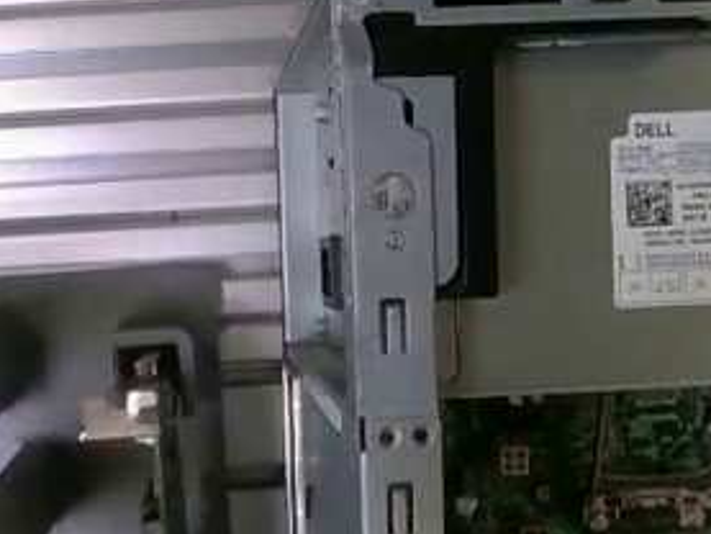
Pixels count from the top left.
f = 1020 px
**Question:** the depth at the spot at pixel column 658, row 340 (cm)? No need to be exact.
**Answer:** I'd estimate 24 centimeters.

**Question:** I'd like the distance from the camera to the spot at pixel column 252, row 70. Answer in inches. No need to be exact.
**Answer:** The spot at pixel column 252, row 70 sits about 15 inches away.

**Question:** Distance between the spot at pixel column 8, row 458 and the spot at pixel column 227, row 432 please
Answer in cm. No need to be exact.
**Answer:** Around 8 centimeters.

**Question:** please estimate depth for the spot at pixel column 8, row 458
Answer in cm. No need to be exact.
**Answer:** It's about 36 centimeters away.

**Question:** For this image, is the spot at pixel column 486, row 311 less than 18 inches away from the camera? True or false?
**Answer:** true

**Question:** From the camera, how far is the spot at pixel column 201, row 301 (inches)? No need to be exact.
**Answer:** That's 15 inches.

